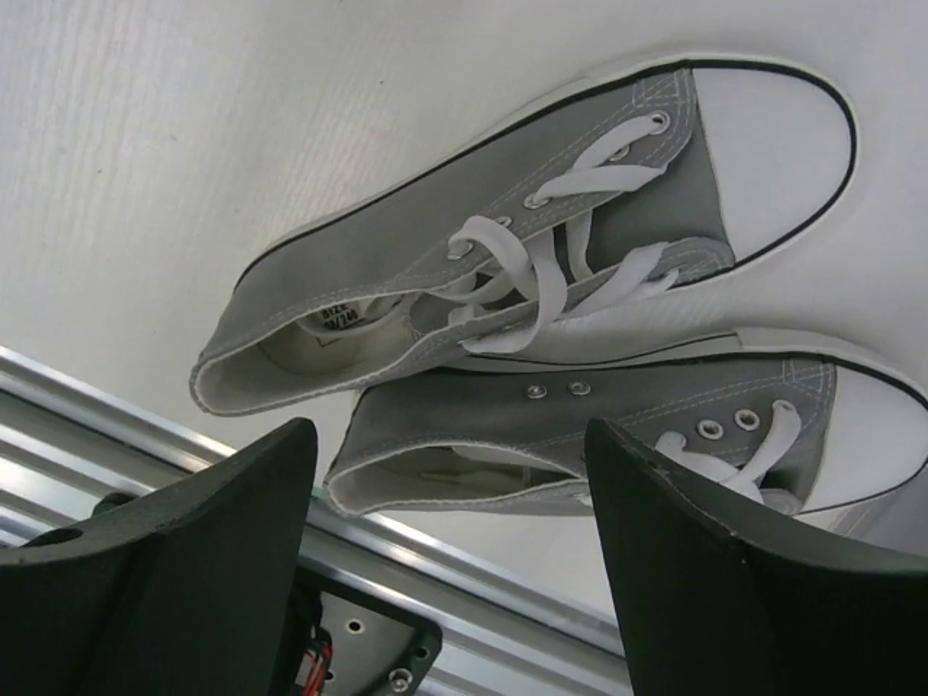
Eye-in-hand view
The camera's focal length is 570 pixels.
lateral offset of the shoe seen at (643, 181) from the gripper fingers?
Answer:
6.4cm right.
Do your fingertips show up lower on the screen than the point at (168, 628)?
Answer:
No.
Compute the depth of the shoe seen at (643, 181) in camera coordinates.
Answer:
19.0cm.
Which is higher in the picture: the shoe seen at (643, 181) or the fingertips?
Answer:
The shoe seen at (643, 181).
